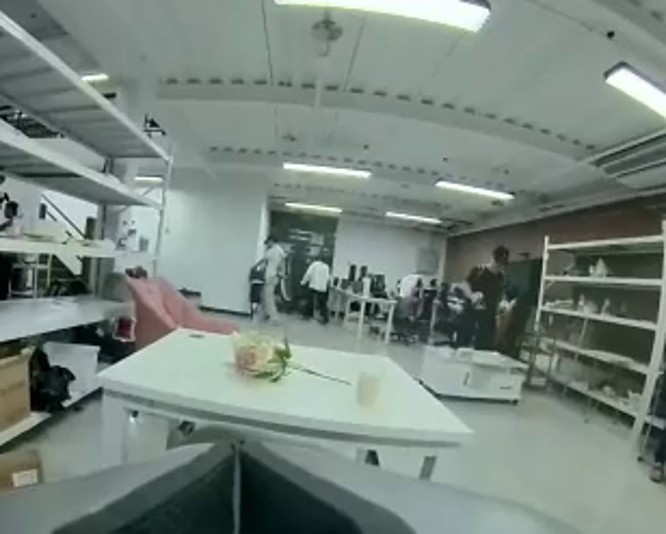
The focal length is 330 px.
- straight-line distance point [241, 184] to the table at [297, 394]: 4.89 m
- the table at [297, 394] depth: 0.74 m
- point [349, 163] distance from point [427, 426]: 4.89 m
